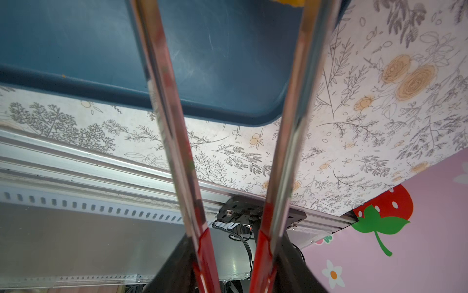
(1) From the wrist cam's point of view, where is the dark blue tray at (x=69, y=52) relative to the gripper's aim, horizontally and vertically, in m?
Solution: 0.119 m left and 0.091 m up
(2) how far forward must the claw go to be level with the dark blue tray at (x=69, y=52)
I need it in m.
Solution: roughly 0.071 m
